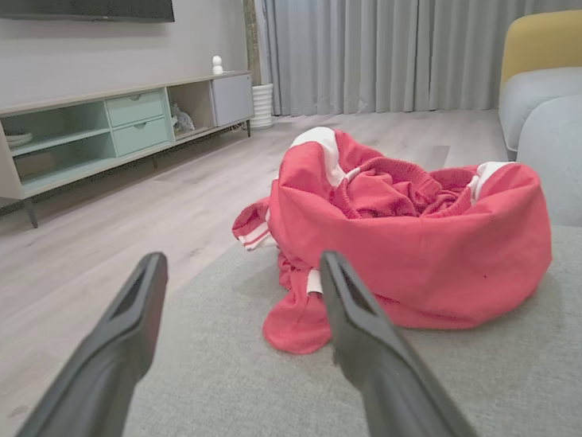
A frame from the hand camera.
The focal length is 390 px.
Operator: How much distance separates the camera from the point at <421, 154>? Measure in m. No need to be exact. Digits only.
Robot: 2.2
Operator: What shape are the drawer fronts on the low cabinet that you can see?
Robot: The drawer fronts are rectangular.
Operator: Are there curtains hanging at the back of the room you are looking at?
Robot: Yes, grey curtains are hanging at the back of the room.
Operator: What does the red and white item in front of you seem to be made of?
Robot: It seems to be made of soft fabric.
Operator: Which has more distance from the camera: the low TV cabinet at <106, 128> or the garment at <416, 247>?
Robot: low TV cabinet
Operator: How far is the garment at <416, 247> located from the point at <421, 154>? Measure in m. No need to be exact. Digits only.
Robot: 2.1
